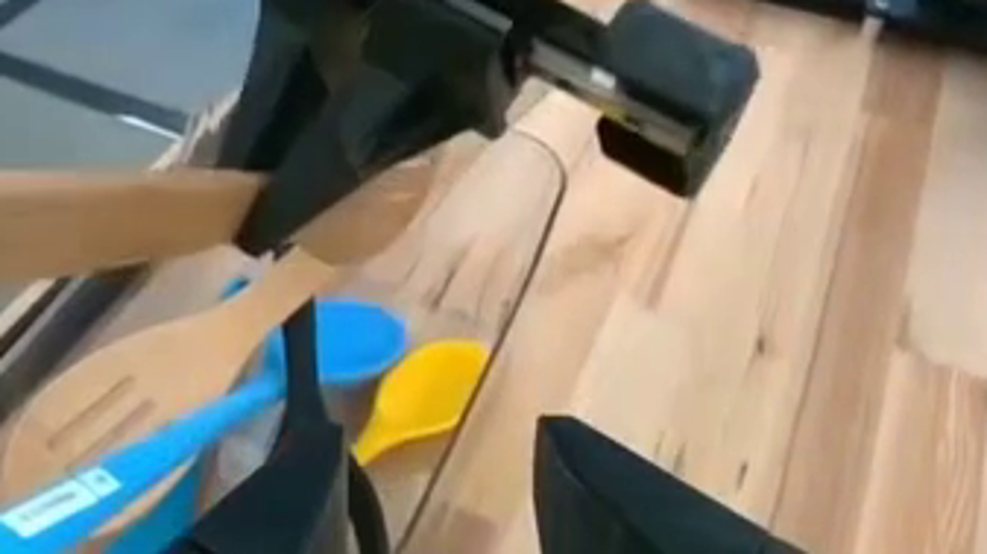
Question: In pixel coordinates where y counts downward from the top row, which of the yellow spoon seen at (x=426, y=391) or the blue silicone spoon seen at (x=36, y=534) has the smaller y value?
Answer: The yellow spoon.

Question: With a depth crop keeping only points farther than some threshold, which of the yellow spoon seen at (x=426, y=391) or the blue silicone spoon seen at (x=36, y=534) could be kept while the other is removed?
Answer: The yellow spoon.

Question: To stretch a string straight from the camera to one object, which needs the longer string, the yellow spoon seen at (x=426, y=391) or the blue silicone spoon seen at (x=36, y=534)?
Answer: The yellow spoon.

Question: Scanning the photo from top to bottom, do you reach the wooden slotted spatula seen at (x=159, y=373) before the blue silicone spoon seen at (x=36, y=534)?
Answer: Yes.

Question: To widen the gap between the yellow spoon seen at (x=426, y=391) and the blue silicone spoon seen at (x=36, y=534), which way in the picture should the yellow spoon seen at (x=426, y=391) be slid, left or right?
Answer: Right.

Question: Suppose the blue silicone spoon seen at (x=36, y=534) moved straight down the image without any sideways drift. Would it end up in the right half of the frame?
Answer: No.

